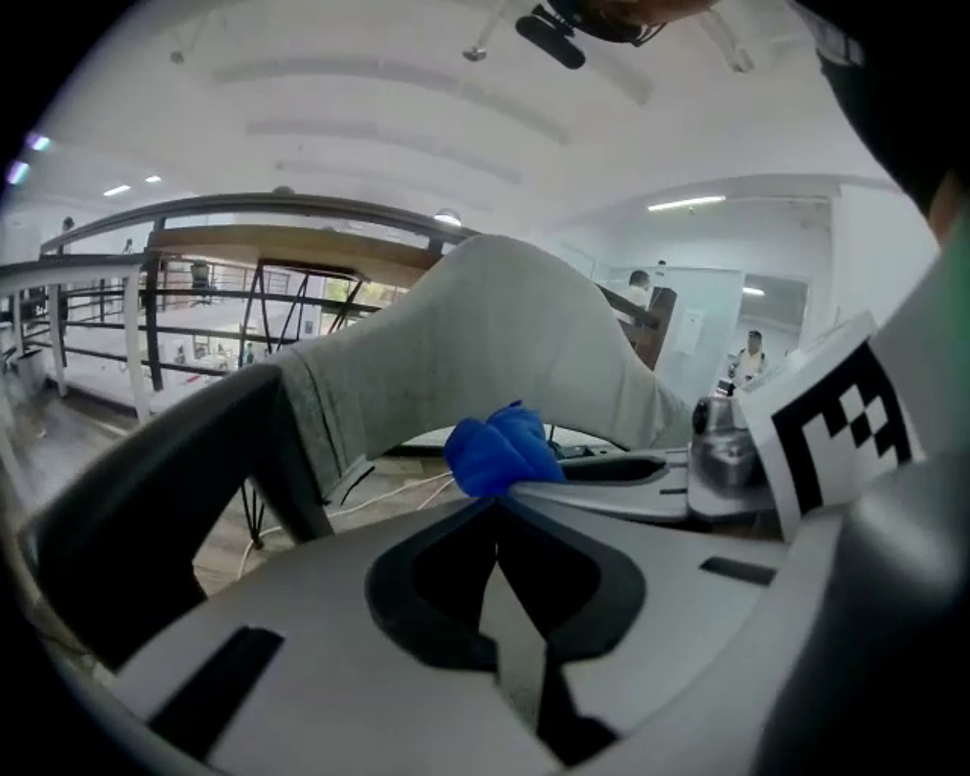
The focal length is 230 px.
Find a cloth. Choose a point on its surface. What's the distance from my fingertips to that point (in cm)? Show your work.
Where the fingertips would meet: pixel (505, 491), depth ≈ 11.0 cm
Cloth: pixel (502, 452), depth ≈ 14.5 cm
Ahead = object depth - fingertip depth = 14.5 - 11.0 = 3.5 cm
Right of the fingertips ≈ 0.0 cm
Down from the fingertips ≈ -1.0 cm
Total distance = sqrt(ahead^2 + right^2 + down^2) = sqrt(3.5^2 + 0.0^2 + (-1.0)^2) = 3.6 cm
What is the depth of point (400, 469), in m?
0.90
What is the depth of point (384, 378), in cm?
17.9
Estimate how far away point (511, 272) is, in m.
0.28
